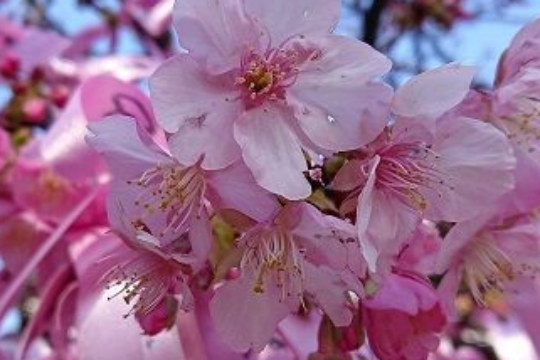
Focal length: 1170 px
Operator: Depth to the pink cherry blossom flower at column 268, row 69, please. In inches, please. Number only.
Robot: 6
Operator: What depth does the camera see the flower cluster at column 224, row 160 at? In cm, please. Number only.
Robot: 16
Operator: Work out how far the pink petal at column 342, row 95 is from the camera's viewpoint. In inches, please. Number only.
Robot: 6
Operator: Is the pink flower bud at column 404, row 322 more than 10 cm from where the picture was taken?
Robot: yes
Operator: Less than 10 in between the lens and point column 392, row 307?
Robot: yes
